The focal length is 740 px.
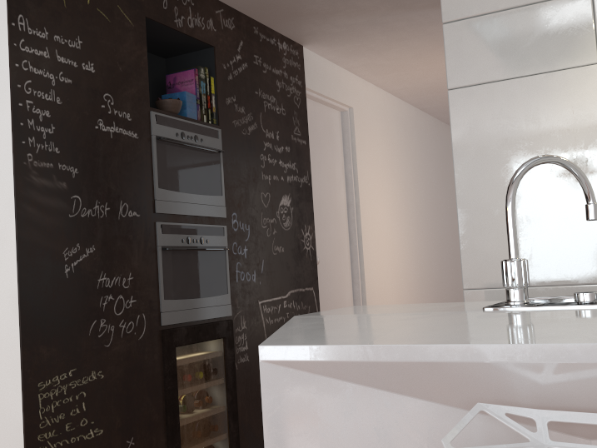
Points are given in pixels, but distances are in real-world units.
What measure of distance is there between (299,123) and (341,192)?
0.92m

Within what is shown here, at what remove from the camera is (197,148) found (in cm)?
362

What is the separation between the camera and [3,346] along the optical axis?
257cm

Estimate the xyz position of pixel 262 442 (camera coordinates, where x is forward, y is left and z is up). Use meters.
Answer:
(3.94, 0.19, -1.17)

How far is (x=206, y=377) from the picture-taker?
3510 millimetres

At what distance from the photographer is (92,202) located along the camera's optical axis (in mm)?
2920

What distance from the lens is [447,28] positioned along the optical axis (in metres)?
3.44

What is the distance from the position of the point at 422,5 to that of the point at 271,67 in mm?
934

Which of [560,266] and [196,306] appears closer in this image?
[560,266]

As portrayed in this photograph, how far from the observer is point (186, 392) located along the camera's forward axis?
3362 mm

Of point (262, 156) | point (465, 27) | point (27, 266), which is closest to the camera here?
point (27, 266)

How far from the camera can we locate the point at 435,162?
292 inches

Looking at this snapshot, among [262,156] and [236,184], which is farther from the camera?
[262,156]

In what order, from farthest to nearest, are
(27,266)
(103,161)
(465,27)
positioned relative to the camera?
(465,27)
(103,161)
(27,266)

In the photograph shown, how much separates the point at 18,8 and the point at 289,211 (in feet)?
7.12

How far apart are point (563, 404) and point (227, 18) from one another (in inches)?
122

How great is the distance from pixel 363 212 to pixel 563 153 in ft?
8.05

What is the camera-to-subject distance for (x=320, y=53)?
16.6 feet

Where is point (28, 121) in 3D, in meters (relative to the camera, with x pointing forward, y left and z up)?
(2.65, 0.99, 0.37)

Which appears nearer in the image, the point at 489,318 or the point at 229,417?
the point at 489,318

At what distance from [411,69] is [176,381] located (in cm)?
331

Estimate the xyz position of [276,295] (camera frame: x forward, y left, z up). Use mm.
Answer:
(4216, 130, -407)

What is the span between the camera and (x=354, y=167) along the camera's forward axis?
554cm
